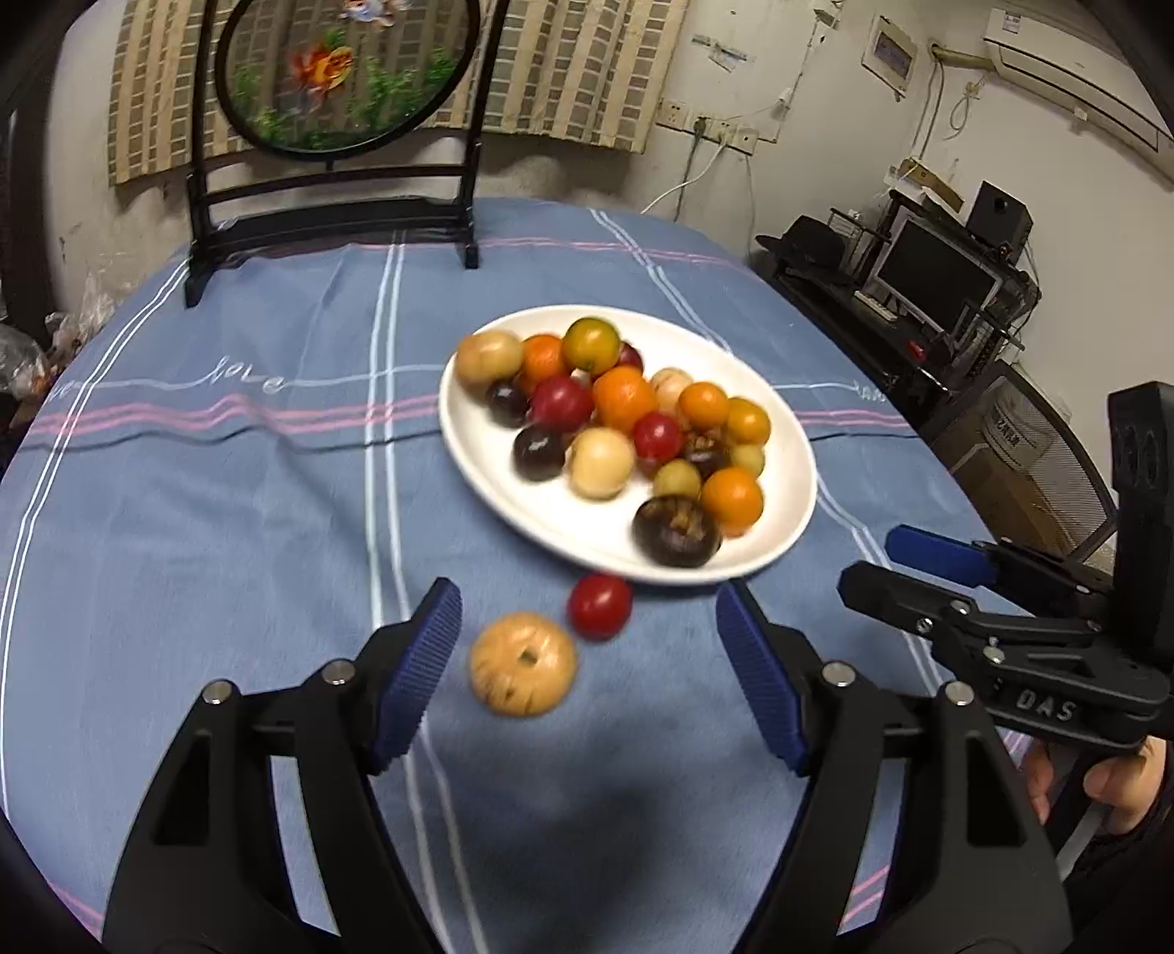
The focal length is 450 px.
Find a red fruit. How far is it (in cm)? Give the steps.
Location: (600, 606)
Endpoints: (568, 598), (630, 618)
Span in the image = √((630 - 568)² + (618 - 598)²) = 65 px
Physical span ≈ 3.0 cm
Depth = focal length · physical span / span in the image = 450 · 3.0 / 65 = 20.8 cm
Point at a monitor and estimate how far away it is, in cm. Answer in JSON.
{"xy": [940, 279], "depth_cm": 103.2}
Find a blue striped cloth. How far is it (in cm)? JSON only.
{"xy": [221, 514], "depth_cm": 18.9}
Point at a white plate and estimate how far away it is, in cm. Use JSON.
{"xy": [778, 514], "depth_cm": 26.7}
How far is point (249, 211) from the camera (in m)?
0.761
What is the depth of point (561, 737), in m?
0.168
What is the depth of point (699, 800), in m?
0.155
